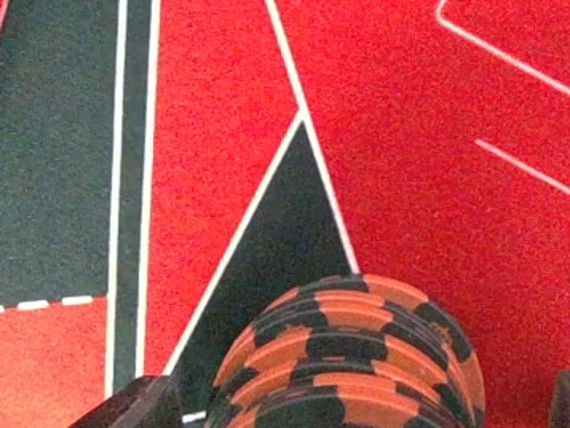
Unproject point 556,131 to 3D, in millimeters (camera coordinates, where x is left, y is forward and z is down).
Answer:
(-40, 87, -12)

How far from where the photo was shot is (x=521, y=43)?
0.09 m

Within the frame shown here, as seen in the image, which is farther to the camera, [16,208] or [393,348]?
[16,208]

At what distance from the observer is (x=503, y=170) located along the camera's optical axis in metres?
0.09

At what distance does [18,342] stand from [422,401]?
0.227 feet

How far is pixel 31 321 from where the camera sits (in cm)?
10.8

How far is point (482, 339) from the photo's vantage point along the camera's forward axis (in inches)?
3.76

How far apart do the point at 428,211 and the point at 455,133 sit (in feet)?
0.04

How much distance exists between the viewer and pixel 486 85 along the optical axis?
3.46 inches

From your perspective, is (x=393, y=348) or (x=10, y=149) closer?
(x=393, y=348)

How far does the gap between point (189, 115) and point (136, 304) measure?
3.2cm

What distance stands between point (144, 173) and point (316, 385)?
4.4cm

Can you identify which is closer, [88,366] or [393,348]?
[393,348]

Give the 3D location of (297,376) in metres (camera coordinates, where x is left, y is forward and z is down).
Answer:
(-0.002, 0.081, 0.021)

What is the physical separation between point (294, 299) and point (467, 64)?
44 millimetres

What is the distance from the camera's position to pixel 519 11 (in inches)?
3.35

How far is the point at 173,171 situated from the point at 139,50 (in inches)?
0.75

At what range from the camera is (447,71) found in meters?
0.09

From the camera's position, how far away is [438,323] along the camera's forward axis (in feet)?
0.31

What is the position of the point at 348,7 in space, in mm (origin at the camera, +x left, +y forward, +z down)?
(-9, 89, -30)

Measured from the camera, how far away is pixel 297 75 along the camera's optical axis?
0.09 meters
